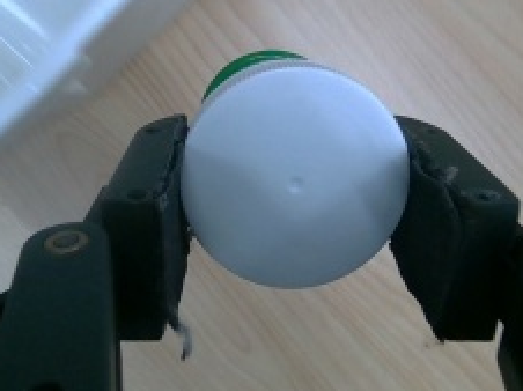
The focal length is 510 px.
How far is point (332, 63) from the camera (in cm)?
26.5
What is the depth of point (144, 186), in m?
0.076
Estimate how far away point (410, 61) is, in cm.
26.8
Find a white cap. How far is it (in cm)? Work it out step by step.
Position in the image: (297, 160)
Opposite edges: (193, 126), (393, 226)
Size in pixels = sqrt((393 - 193)^2 + (226 - 126)^2) = 224 px
Actual size: about 3.9 cm
Depth = focal length * actual size / size in pixels = 510 * 3.9 / 224 = 8.9 cm
